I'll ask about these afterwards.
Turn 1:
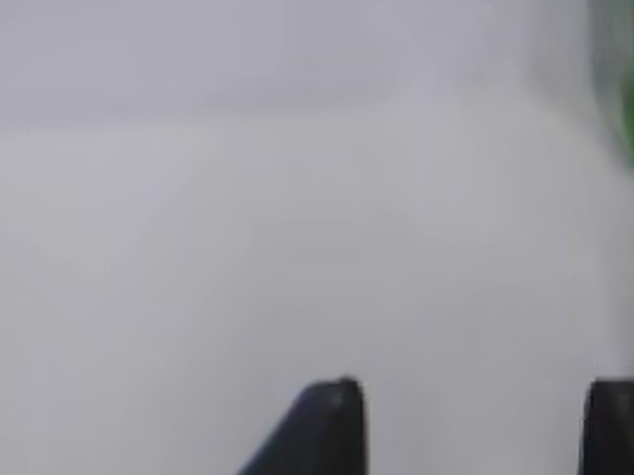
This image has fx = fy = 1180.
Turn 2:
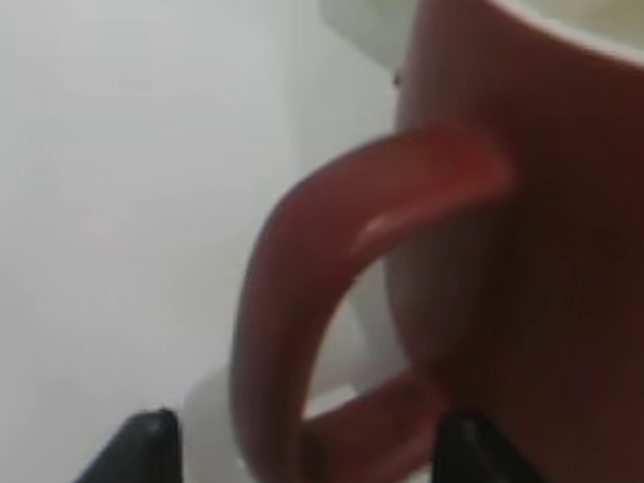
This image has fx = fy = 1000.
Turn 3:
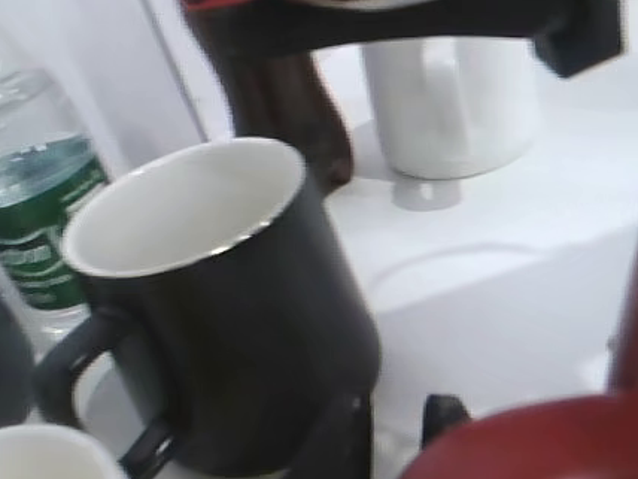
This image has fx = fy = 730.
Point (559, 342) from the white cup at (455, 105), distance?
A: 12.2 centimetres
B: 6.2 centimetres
A
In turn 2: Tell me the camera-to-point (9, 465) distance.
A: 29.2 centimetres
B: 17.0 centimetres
B
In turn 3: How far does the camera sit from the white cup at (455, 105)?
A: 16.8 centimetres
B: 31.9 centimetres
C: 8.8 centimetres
B
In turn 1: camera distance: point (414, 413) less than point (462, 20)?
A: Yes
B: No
A
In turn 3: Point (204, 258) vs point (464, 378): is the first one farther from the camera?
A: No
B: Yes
A
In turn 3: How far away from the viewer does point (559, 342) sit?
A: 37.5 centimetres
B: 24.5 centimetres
B
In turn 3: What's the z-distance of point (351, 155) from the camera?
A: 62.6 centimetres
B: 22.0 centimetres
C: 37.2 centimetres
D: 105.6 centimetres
C
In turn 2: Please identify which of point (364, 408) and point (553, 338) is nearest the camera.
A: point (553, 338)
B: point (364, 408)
A
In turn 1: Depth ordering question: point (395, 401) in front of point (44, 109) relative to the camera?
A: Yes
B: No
A
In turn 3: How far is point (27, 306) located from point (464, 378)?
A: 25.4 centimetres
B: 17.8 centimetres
B
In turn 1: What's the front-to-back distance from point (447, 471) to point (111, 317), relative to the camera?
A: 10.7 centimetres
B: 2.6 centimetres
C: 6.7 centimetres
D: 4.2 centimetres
C
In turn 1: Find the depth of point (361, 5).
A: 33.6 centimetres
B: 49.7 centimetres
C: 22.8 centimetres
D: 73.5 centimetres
B
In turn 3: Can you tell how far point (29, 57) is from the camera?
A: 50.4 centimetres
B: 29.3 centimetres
B
